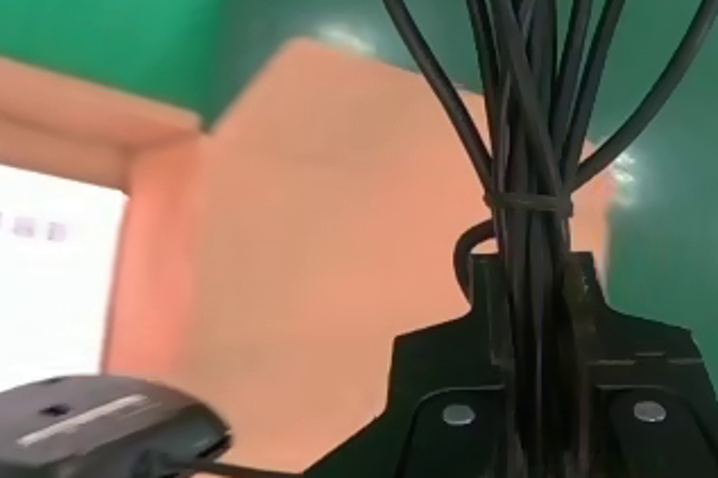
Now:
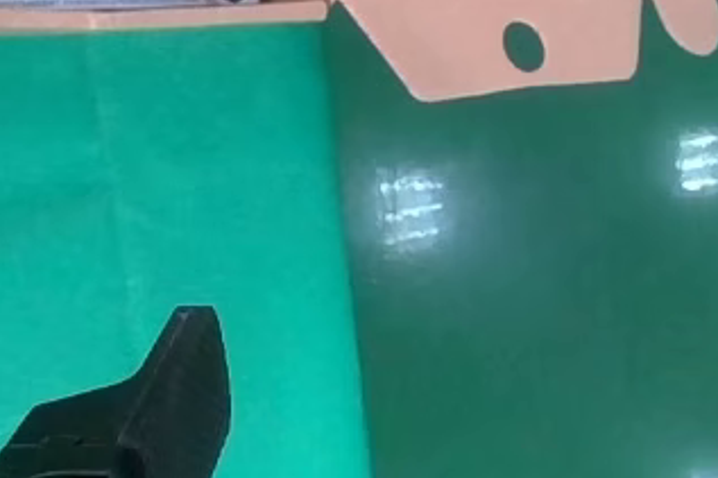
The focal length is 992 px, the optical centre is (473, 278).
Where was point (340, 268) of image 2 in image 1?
out of view
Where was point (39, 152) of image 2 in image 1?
out of view
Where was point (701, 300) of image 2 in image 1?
out of view
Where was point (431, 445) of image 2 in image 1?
out of view
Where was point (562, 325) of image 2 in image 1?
out of view
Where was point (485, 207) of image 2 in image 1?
out of view
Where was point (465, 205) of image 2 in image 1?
out of view
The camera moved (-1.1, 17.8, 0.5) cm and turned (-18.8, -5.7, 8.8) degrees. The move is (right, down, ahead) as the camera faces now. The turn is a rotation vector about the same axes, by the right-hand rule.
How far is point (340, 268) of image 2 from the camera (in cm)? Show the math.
Same point in image 1: out of view, so can't triangulate
Estimated depth: about 47.4 cm
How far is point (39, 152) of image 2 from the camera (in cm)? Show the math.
Same point in image 1: out of view, so can't triangulate
Estimated depth: about 37.6 cm
